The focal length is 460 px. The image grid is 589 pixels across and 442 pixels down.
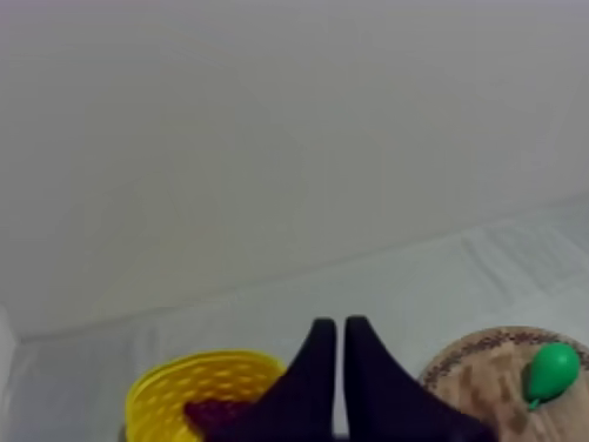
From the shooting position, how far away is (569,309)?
24.00 inches

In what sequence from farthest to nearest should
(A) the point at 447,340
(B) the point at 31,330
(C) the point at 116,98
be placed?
(B) the point at 31,330
(A) the point at 447,340
(C) the point at 116,98

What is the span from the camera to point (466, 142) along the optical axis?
71.5 cm

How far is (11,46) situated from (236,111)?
331 mm

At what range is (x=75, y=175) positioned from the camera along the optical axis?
0.593 meters

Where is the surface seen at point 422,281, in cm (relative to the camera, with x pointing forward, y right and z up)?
(72.8, 21.1, -10.0)

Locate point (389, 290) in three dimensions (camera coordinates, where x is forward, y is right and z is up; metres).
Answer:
(0.722, 0.154, -0.114)

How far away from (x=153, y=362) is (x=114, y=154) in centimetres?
32.0

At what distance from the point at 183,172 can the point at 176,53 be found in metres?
0.170

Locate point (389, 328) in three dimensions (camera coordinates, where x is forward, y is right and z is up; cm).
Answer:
(65.8, 14.1, -16.1)

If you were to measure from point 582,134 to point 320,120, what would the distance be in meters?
0.545

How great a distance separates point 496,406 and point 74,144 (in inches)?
26.16

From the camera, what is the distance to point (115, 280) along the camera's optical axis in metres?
0.693

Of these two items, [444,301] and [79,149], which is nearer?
[79,149]

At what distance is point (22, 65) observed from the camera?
497mm

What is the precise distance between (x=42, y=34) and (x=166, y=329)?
1.609 feet

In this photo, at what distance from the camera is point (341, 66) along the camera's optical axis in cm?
60.3

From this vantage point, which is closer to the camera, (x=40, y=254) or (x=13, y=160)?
(x=13, y=160)

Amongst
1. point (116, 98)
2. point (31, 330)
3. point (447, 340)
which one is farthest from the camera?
point (31, 330)

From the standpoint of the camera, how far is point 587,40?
25.67 inches

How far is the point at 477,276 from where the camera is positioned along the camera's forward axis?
715mm

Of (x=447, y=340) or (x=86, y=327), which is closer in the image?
(x=447, y=340)

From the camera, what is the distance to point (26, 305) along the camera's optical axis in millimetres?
672
